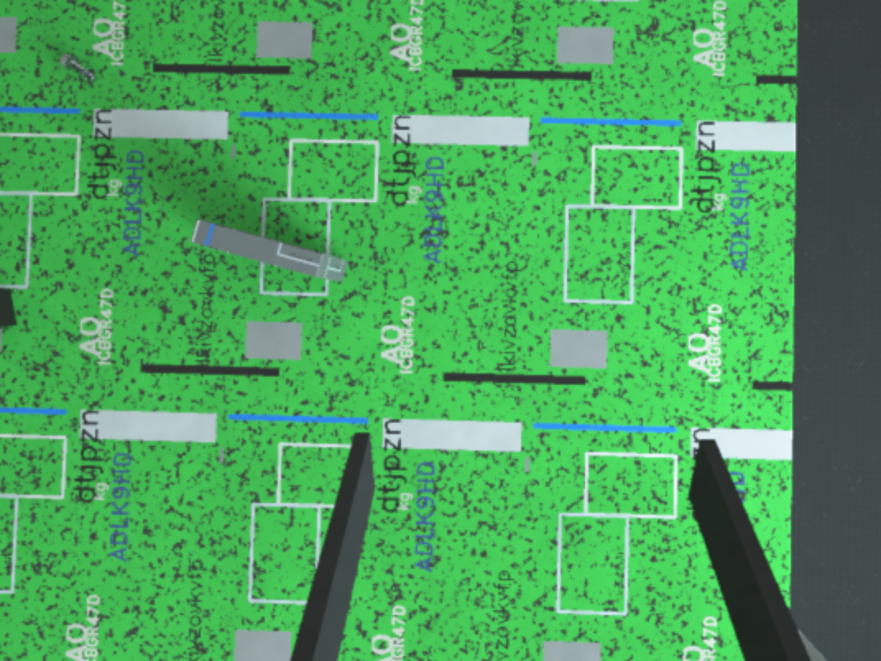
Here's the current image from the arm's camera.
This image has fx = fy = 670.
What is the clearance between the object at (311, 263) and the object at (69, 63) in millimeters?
150
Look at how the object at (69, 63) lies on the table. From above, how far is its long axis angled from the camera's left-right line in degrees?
37
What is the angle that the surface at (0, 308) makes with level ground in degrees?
90
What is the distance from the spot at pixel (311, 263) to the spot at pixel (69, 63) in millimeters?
250
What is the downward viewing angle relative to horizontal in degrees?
84
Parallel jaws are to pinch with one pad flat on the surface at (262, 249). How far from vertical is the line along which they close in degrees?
0
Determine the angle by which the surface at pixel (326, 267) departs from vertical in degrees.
1
